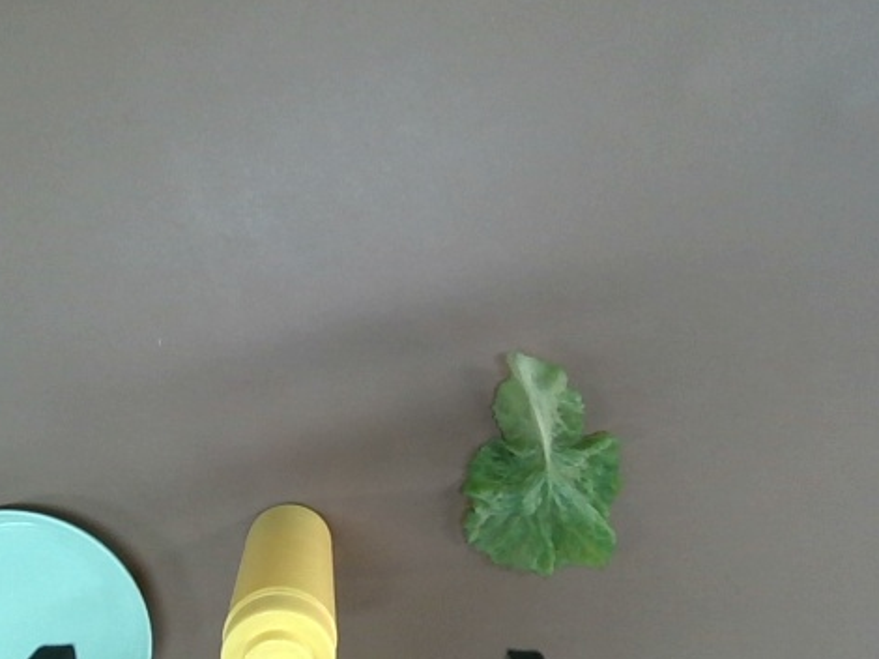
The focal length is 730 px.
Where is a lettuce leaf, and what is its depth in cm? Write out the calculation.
Pixel: (545, 474)
Opposite edges: (471, 459), (617, 469)
Span in pixels = √((617 - 471)² + (469 - 459)²) = 146 px
Physical span ≈ 10.8 cm
Distance = focal length · physical span / span in pixels = 730 · 10.8 / 146 = 54.0 cm
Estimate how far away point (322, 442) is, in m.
0.531
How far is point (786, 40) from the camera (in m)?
0.477
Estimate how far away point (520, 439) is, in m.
0.519
